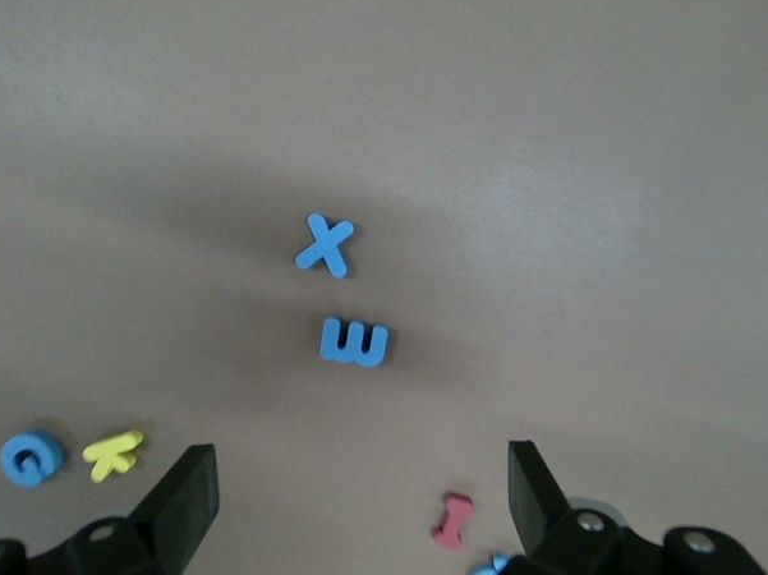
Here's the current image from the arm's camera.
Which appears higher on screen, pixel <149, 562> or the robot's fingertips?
the robot's fingertips

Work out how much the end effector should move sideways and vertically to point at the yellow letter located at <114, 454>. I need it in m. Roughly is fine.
0.16 left; 0.06 down

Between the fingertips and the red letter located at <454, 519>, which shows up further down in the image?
the red letter located at <454, 519>

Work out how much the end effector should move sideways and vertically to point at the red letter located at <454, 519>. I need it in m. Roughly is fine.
0.05 right; 0.10 down

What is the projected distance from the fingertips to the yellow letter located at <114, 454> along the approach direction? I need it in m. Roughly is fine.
0.12

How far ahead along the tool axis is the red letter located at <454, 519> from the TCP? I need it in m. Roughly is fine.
0.12

